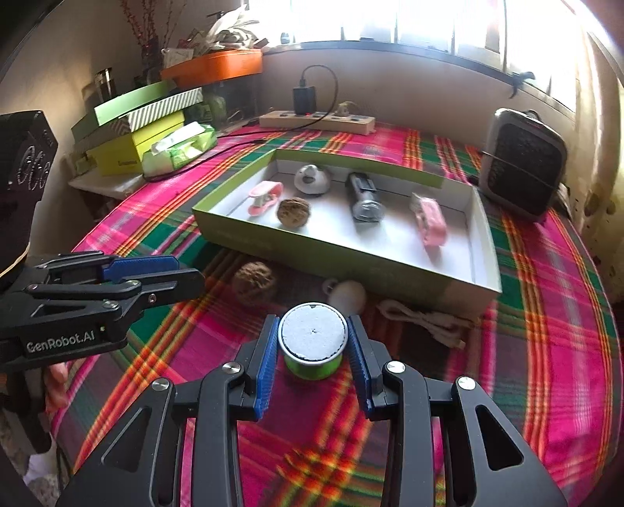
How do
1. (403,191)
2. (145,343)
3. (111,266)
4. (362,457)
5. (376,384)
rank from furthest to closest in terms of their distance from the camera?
(403,191)
(145,343)
(111,266)
(362,457)
(376,384)

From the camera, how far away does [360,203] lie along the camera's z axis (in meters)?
0.21

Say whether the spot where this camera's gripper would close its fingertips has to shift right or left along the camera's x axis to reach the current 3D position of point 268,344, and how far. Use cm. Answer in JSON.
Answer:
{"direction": "left", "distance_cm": 1.9}

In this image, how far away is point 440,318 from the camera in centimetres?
13.3

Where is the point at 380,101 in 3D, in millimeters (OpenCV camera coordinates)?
(175, -399, 481)

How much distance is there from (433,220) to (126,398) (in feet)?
0.90

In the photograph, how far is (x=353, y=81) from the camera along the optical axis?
0.47 meters

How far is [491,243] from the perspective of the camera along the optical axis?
0.14 m

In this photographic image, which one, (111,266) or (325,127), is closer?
(111,266)

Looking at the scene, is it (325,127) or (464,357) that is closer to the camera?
(464,357)

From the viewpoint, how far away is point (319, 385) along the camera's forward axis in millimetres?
124

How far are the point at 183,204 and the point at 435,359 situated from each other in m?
0.31

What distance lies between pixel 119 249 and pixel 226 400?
261 millimetres

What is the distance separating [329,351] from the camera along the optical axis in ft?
0.34

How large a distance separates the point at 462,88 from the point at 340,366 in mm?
622

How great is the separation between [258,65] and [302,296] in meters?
0.65

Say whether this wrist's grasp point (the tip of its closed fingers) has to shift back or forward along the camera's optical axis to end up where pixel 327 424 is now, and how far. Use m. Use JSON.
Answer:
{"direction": "back", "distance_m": 0.021}

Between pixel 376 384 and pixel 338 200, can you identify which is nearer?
pixel 376 384

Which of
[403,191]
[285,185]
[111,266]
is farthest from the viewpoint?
[285,185]

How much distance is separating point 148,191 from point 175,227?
0.504ft

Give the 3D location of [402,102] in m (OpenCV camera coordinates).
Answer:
(0.225, -0.388, 0.460)

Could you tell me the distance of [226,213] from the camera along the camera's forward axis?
22.9 cm

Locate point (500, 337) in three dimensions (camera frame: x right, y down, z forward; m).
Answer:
(0.141, 0.056, 0.129)

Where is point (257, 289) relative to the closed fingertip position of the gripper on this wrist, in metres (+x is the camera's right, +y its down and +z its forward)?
(-0.034, -0.019, 0.017)

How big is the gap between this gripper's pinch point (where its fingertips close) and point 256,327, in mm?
44

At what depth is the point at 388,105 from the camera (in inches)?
18.94

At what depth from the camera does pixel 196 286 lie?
13.4 centimetres
